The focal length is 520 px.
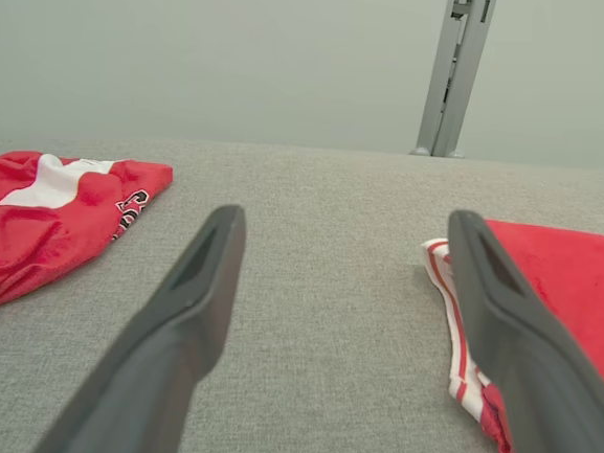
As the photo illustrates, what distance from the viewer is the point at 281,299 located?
12.06 inches

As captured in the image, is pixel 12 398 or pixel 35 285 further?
pixel 35 285

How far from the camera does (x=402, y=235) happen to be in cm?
37.6

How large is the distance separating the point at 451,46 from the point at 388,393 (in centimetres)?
69.1

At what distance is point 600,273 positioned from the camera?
0.930ft

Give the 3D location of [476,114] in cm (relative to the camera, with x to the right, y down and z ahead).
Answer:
(30.3, -19.5, 86.1)

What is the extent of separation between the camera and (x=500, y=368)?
79 millimetres

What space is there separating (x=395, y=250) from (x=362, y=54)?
53.4 cm

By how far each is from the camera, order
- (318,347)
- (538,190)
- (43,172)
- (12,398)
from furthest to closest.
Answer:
(538,190) → (43,172) → (318,347) → (12,398)

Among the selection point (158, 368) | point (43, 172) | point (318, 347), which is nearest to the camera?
point (158, 368)

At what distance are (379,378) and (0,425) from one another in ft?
0.57

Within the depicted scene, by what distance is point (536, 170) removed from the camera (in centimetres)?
52.8

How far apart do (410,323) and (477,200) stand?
18.4 cm

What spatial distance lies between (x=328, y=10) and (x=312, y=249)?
54.2 cm

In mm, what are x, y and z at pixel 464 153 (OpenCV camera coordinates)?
(291, -132, 896)

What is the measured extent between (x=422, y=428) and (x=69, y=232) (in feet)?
0.75

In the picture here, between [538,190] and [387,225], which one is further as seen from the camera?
[538,190]

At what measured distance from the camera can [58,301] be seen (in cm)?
29.1

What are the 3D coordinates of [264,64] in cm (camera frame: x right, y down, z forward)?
(-6.0, -26.0, 80.5)

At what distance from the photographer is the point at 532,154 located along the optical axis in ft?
2.95

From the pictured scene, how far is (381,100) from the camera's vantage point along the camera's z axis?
2.770ft

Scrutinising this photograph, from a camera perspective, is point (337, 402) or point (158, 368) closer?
point (158, 368)

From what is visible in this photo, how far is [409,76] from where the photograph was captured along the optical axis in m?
0.82
